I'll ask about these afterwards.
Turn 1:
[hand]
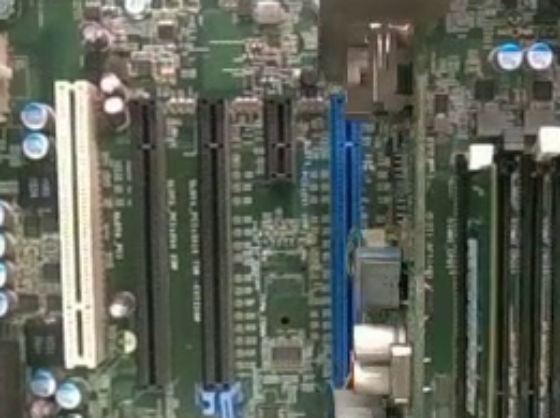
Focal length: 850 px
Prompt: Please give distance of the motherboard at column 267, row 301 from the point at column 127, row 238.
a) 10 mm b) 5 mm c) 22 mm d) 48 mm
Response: d

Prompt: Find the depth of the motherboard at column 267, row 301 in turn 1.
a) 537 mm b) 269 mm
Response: b

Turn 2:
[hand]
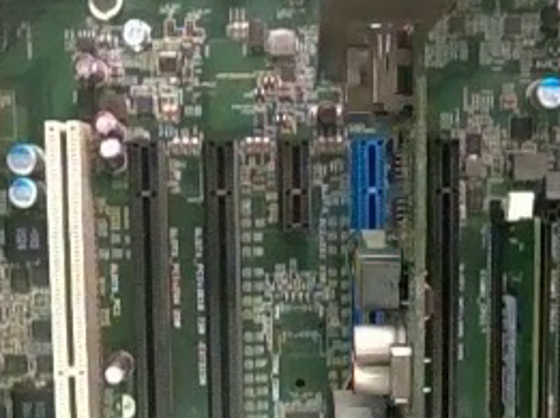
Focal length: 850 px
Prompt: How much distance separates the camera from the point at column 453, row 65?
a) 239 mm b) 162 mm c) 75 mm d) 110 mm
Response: a

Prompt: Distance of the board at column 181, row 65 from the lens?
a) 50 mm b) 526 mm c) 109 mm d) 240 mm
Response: d

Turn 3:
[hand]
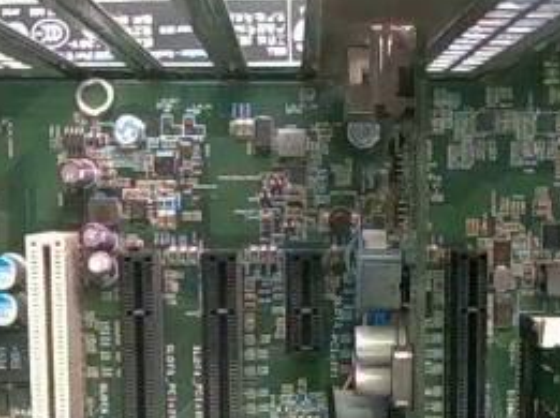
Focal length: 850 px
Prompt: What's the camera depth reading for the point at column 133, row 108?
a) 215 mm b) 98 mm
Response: a

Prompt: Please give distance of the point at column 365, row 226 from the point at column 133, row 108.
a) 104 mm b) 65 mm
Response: b

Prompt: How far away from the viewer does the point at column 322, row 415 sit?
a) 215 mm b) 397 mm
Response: a

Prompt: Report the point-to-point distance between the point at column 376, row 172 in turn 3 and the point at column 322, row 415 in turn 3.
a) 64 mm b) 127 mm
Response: a

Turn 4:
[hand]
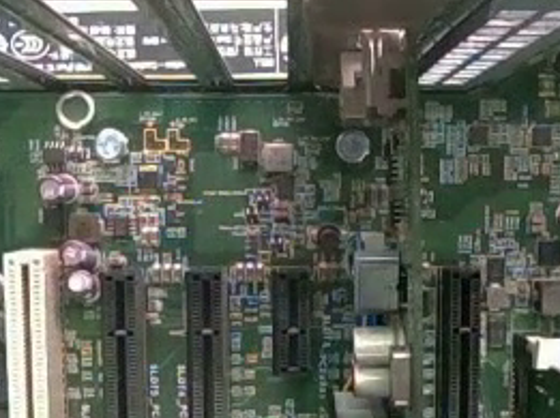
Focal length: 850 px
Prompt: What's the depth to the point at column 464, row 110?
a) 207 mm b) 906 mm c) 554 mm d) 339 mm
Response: a

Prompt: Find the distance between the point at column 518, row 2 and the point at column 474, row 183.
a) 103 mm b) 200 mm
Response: a

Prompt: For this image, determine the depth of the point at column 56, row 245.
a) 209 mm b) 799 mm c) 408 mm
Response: a

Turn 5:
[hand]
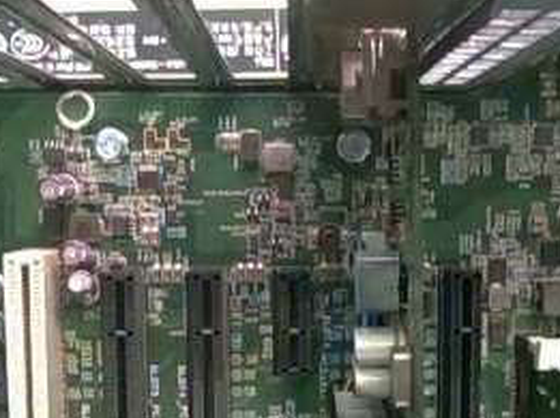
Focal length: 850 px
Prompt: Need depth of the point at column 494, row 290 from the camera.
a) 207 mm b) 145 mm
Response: a

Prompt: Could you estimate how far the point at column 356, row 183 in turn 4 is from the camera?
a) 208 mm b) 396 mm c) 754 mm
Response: a

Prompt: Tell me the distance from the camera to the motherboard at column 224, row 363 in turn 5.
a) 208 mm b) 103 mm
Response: a

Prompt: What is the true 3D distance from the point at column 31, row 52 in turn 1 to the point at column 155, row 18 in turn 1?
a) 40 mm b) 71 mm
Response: a

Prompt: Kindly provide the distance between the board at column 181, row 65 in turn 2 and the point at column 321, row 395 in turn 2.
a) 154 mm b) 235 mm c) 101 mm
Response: c

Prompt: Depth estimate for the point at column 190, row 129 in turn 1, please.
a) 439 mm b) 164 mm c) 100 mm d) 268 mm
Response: d

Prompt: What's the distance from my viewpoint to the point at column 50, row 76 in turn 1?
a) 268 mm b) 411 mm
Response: a

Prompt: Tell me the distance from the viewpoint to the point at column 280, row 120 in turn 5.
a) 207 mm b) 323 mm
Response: a

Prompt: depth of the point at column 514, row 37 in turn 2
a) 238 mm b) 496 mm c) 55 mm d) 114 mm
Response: a

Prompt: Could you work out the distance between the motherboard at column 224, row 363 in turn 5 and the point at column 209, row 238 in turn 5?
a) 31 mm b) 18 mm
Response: a

